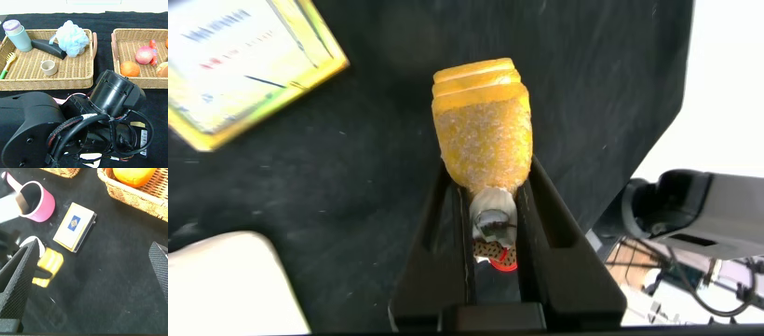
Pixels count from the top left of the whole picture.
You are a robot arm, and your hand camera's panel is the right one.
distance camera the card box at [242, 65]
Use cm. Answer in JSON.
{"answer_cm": 9.8}

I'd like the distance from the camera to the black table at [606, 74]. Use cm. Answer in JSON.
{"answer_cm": 30.3}

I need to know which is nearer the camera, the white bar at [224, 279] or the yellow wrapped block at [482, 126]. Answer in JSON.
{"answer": "yellow wrapped block"}

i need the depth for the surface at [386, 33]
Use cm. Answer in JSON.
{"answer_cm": 14.6}

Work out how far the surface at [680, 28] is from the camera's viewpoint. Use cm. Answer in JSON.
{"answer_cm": 40.9}

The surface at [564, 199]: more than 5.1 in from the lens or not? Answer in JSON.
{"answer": true}

